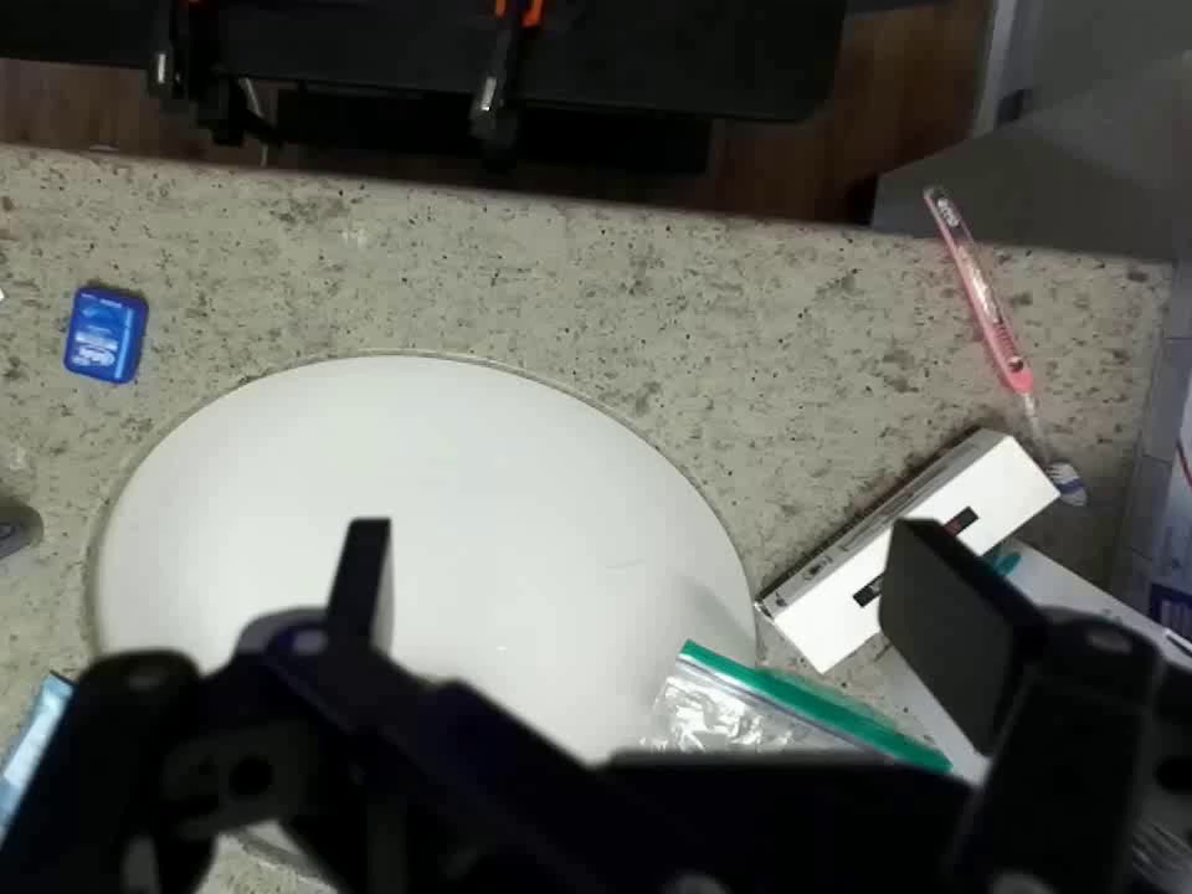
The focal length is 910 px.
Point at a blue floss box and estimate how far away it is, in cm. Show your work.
Position in the image: (106, 312)
Opposite edges: (96, 378), (114, 291)
Size in pixels = √((114 − 96)² + (378 − 291)²) = 89 px
Physical size ≈ 5.2 cm
Depth = focal length × physical size ÷ size in pixels = 910 × 5.2 ÷ 89 = 53.2 cm
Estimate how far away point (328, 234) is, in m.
0.533
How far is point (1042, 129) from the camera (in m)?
0.794
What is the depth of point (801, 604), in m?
0.518
